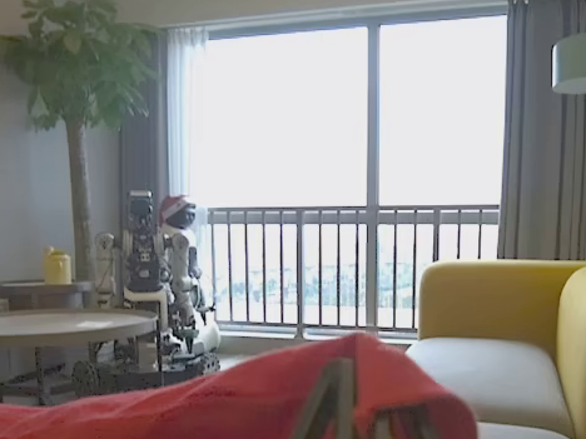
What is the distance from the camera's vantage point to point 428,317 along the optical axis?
262.2 cm

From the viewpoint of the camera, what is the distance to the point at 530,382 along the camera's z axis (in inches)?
67.23

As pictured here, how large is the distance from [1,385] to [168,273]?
2.743 feet

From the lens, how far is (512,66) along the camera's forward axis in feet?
11.016

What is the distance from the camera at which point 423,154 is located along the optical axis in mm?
3604

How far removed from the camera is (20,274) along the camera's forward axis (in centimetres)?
319.6

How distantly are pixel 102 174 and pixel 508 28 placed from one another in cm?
240.0

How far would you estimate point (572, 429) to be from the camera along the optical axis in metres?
1.412

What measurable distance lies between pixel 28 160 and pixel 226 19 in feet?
4.689

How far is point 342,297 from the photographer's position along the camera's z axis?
3718mm

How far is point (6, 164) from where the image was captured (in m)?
3.175

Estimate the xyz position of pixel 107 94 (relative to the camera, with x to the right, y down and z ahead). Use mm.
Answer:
(-913, -616, 3268)

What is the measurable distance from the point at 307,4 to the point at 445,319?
209.4 centimetres

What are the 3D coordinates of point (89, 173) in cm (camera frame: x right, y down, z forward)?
(-108.6, -24.3, 352.6)

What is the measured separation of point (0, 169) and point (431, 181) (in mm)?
2234

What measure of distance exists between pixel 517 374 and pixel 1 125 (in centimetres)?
263.6

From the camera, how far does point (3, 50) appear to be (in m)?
3.134

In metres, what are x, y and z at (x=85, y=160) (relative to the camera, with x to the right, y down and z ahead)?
(-1.097, -0.308, 3.502)
